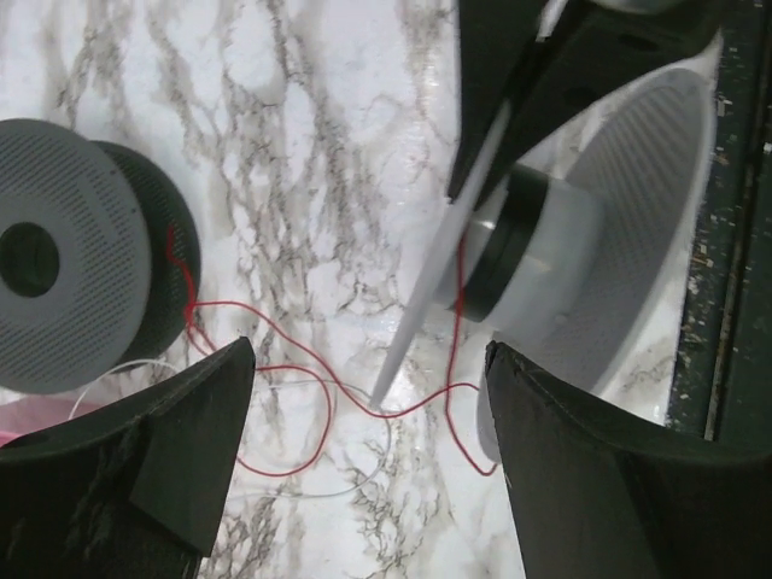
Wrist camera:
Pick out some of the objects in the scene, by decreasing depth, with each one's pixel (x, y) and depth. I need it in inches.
1. pink object: [30, 414]; 15.0 in
2. gray plastic spool: [88, 286]; 13.1 in
3. gray plastic spool: [638, 185]; 7.2 in

